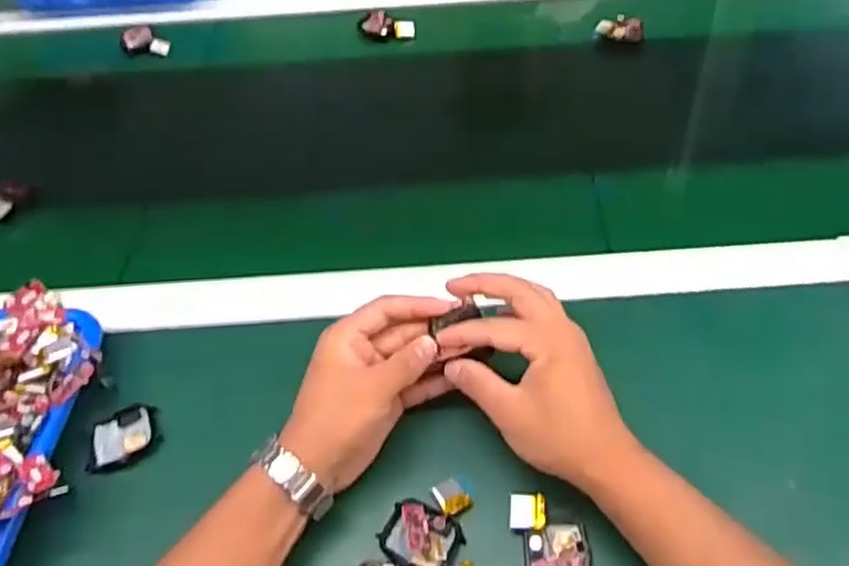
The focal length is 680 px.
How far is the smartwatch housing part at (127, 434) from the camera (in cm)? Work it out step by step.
Endpoints: (88, 461), (159, 432)
Actual span ≈ 5.4 cm
Apparent span = √((159 - 88)² + (461 - 432)²) = 77 px
Depth = focal length · actual span / apparent span = 680 · 5.4 / 77 = 47.7 cm
